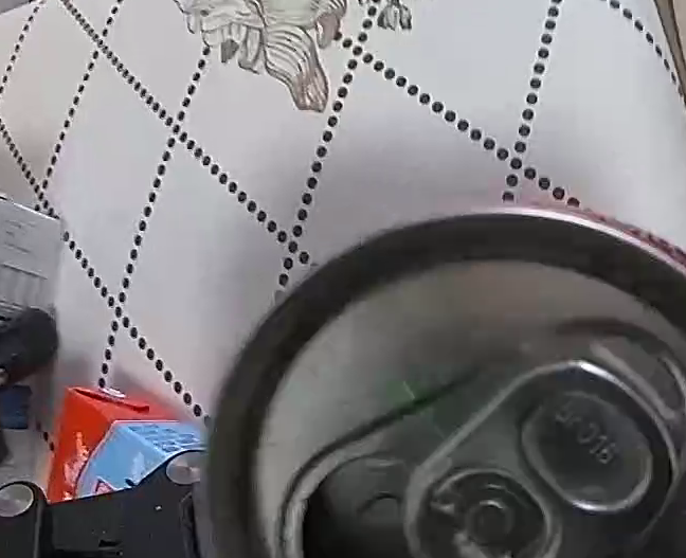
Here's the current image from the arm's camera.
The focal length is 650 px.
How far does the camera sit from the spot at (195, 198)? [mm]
about 197mm

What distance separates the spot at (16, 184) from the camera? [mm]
about 232mm

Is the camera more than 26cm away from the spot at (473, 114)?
no

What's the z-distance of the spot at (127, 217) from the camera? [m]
about 0.206m

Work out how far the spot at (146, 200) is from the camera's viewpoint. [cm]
about 20.4cm

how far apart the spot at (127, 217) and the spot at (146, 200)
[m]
about 0.009m

